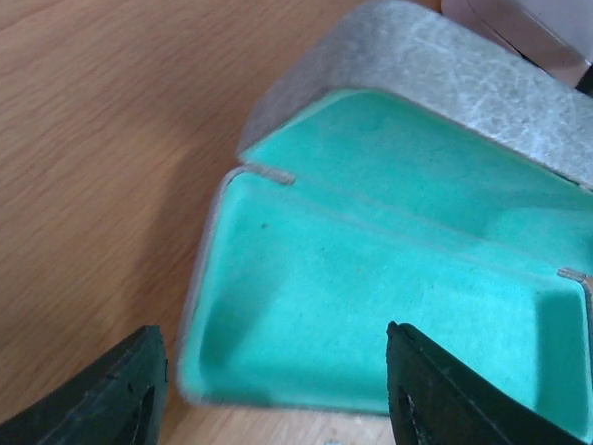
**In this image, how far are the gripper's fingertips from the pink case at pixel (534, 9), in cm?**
Around 18 centimetres

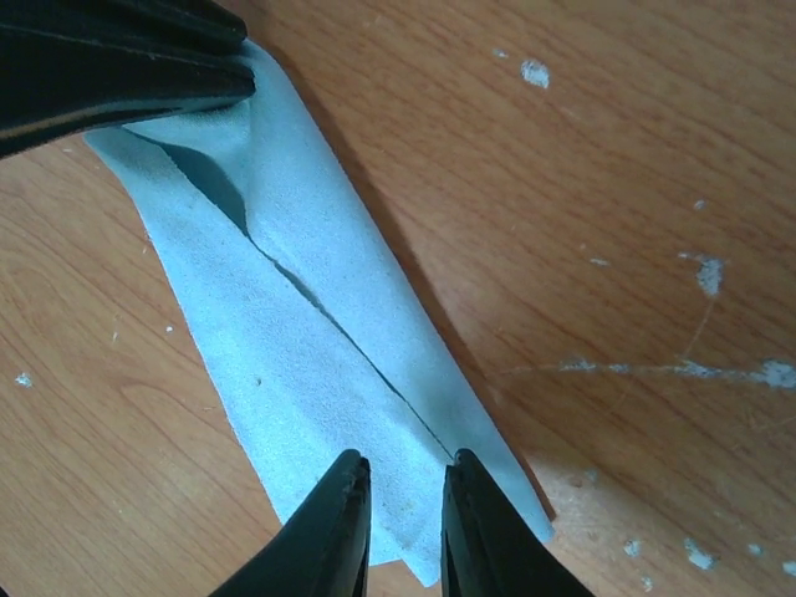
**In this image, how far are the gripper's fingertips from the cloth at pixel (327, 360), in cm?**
Around 3 centimetres

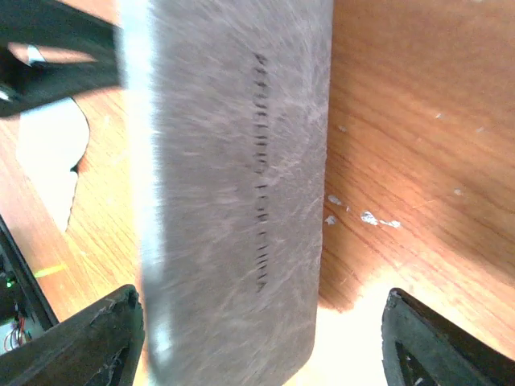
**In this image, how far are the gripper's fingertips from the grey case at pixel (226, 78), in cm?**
Around 6 centimetres

